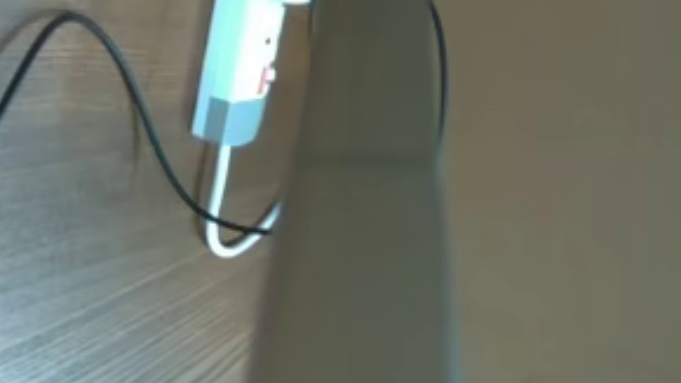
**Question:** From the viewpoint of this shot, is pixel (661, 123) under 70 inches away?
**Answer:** Yes

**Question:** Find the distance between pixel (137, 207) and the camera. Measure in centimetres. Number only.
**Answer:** 46.0

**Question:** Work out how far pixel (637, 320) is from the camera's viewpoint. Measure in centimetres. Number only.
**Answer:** 81.2

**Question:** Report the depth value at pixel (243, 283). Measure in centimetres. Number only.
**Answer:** 63.5

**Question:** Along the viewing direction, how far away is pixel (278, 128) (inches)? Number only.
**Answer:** 23.7

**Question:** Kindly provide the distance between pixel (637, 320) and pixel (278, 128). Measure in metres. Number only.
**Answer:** 0.467

